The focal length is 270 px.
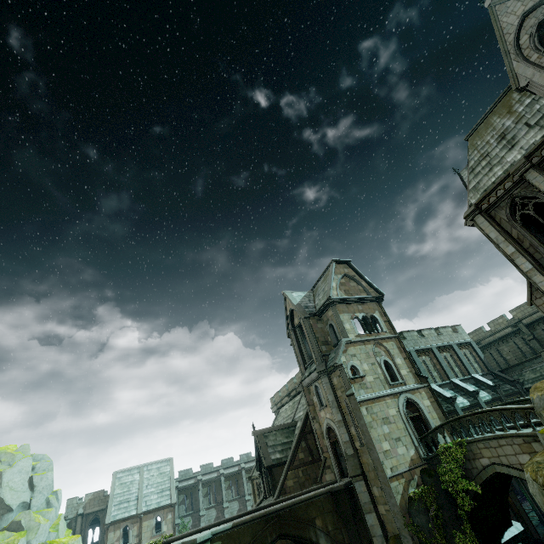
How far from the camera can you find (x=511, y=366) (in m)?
29.3

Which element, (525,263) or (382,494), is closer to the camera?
(525,263)

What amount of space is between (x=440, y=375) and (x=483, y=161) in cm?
1992

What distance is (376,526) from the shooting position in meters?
16.9

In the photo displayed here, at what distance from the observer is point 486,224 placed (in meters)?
17.2

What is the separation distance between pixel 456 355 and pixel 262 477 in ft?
78.3

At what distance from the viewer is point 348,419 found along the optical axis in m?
20.8

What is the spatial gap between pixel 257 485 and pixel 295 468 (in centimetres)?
1248

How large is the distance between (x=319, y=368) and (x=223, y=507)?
37600 mm

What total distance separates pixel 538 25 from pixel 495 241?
11.7 m

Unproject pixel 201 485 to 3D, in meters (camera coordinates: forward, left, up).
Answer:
(44.81, 11.55, -35.22)

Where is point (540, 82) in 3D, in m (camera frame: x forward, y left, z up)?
(14.37, -14.17, 10.03)

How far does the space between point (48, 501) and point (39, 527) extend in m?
4.84

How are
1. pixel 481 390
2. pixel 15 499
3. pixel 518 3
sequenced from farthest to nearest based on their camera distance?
pixel 15 499 > pixel 481 390 > pixel 518 3

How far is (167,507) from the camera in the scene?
38344 mm

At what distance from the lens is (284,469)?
81.3 ft

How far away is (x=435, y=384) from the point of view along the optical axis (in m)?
26.0

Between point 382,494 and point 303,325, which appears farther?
point 303,325

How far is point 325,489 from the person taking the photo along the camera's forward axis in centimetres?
1778

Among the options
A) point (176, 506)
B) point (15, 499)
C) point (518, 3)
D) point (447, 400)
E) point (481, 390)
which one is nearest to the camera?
point (518, 3)

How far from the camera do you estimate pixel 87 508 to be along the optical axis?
39.4m

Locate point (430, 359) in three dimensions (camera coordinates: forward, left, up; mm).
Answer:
(28172, -16419, -9024)
